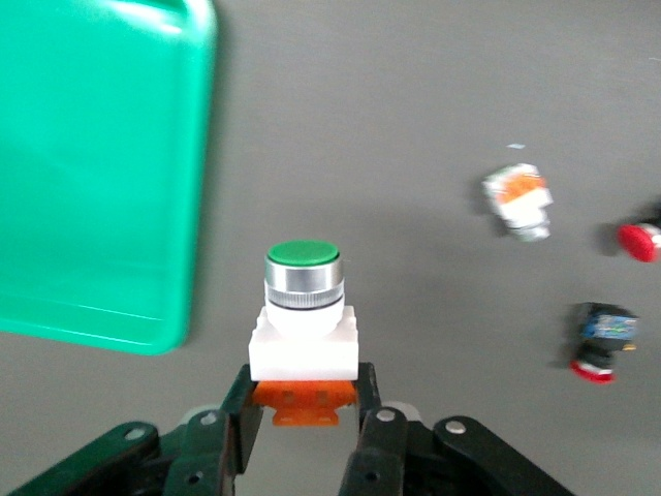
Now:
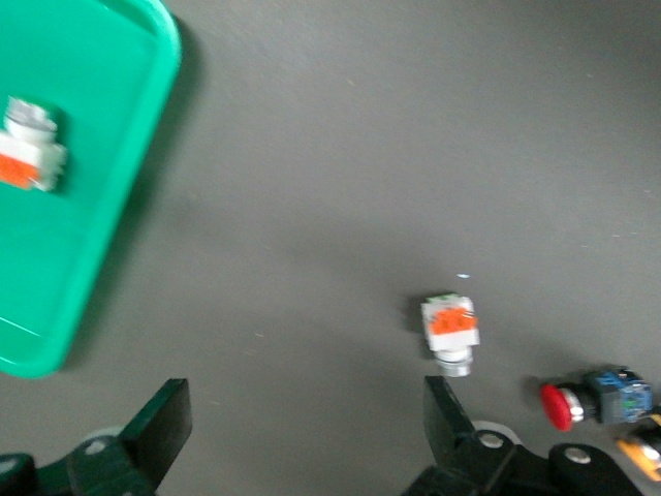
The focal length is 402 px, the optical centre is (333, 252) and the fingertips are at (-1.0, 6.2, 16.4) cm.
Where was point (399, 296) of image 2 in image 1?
[459, 184]
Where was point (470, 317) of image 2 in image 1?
[537, 179]
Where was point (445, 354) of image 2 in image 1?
[520, 222]
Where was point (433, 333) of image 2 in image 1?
[504, 203]
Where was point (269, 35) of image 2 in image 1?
out of view
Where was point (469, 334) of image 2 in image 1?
[540, 195]
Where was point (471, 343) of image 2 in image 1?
[544, 204]
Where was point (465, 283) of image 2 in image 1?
[520, 152]
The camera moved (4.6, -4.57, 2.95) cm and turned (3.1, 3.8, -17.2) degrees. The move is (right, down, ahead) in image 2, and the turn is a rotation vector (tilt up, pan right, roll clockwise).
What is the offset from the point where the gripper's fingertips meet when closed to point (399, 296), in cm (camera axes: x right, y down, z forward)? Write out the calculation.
Same point in image 1: (459, 184)
Lens distortion: small
With the camera's turn undone = (459, 184) rotated by (-3.1, -3.8, 17.2) degrees = (441, 242)
Parallax in y = 242 - 296 = -54 px
Pixels from centre = 242 - 252 = -10 px
Depth = (focal length * move down - pixels from centre * move ahead) / parallax = (402 * (-4.57) - (-10) * 2.95) / (-54) = (-1837.14 - (-29.5)) / (-54) = -1807.64 / (-54) = 33.5 cm
Right of the camera = (x - centre x) * depth / focal length = (399 - 333) * 33.5 / 402 = 5.5 cm
Down from the camera = (y - centre y) * depth / focal length = (296 - 252) * 33.5 / 402 = 3.7 cm
From the fingertips = (right, down, depth) - fingertips = (5.5, 3.7, 33.5) - (-1.0, 6.2, 16.4) = (6.5, -2.5, 17.1) cm
If I closed now, would that point be between the fingertips? no
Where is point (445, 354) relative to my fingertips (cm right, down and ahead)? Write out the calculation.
Same point in image 1: (520, 222)
Lens distortion: small
With the camera's turn undone = (520, 222) rotated by (-3.1, -3.8, 17.2) degrees = (486, 295)
Parallax in y = 295 - 354 = -59 px
Pixels from centre = 295 - 252 = 43 px
Depth = (focal length * move down - pixels from centre * move ahead) / parallax = (402 * (-4.57) - 43 * 2.95) / (-59) = (-1837.14 - 126.85) / (-59) = -1963.99 / (-59) = 33.3 cm
Right of the camera: about 9.4 cm
Down from the camera: about 8.6 cm
From the fingertips = (right, down, depth) - fingertips = (9.4, 8.6, 33.3) - (-1.0, 6.2, 16.4) = (10.4, 2.4, 16.9) cm
If I closed now, would that point be between the fingertips? no
